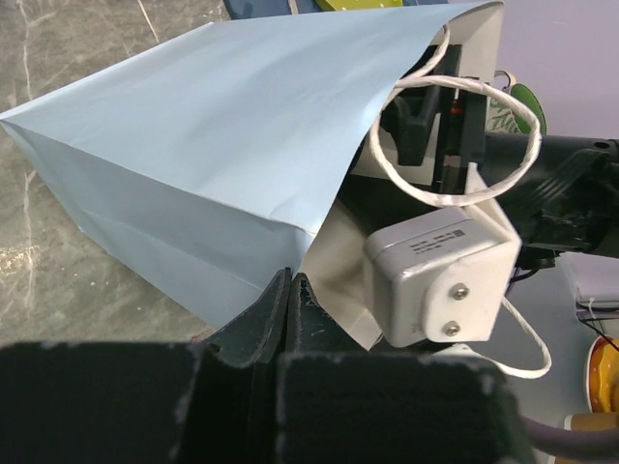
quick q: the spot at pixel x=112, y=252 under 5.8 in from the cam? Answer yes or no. no
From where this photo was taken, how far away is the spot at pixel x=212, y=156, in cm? 16.8 cm
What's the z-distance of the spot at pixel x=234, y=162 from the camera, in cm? 16.0 cm
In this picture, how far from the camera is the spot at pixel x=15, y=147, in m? 0.317 m
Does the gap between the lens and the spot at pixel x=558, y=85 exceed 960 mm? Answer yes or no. no
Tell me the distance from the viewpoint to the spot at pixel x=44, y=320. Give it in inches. 12.0 in
